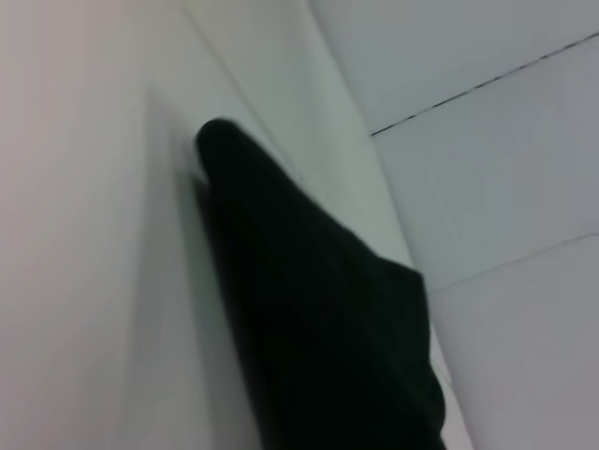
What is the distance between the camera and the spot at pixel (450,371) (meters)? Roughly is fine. approx. 0.88 meters
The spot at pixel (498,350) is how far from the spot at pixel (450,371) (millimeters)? approx. 78 millimeters
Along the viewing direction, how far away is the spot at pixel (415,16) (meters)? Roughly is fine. approx. 1.00 meters
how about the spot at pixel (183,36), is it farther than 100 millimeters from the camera yes
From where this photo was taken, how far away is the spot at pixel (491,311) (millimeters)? approx. 899 millimeters
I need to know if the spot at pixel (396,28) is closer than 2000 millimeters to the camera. yes
